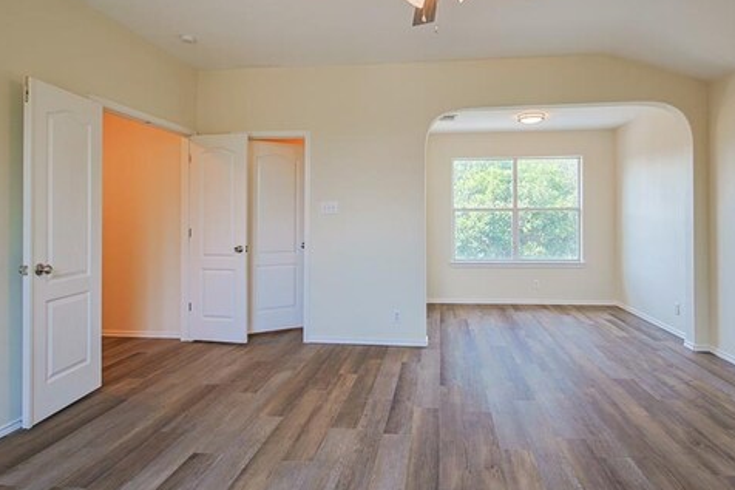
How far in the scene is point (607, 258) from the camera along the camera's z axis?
20.8 ft

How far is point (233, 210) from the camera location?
4494 mm

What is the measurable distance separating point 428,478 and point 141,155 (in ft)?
14.0

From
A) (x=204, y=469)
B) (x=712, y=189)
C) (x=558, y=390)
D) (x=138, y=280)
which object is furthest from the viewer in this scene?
(x=138, y=280)

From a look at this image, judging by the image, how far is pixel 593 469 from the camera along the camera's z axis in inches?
89.8

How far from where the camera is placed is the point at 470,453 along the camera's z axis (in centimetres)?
245

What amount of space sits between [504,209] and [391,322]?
10.2ft

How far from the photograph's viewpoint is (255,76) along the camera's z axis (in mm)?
4496

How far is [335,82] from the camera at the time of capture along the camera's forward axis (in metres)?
4.39

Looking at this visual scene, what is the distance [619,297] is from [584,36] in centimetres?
414

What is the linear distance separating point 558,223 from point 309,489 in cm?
557

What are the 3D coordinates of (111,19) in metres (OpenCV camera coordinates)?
(-2.03, -1.80, 3.32)

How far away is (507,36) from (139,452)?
13.1ft

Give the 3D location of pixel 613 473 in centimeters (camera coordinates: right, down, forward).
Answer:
(125, 115, 224)

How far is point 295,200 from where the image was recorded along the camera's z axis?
16.4ft

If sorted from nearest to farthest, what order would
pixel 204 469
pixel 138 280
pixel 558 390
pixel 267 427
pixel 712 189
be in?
pixel 204 469, pixel 267 427, pixel 558 390, pixel 712 189, pixel 138 280

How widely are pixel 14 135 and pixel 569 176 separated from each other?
255 inches

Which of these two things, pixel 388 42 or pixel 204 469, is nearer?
pixel 204 469

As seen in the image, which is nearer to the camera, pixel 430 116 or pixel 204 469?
pixel 204 469

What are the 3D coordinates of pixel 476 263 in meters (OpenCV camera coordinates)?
(1.69, 0.27, 6.60)

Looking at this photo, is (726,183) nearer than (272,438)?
No

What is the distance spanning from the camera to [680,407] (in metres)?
2.98

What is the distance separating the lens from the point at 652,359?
3.97 m
